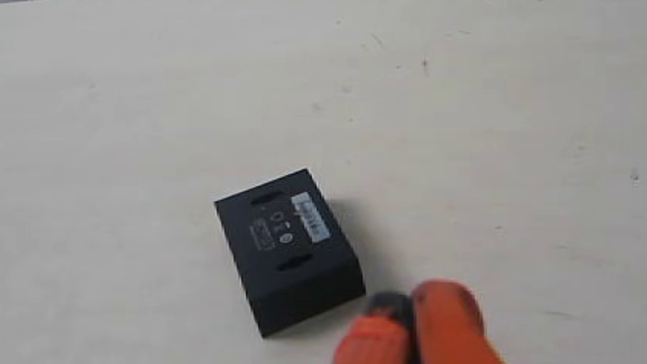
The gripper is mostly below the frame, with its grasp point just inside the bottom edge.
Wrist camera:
Where does the black network box at (x=286, y=246) sit laterally compared with the fingertips?
A. 6 cm to the left
B. 6 cm to the right
A
Tool tip moves 47 cm along its heading. Still short of the black network box at (x=286, y=246) afterwards?
A. No
B. Yes
A
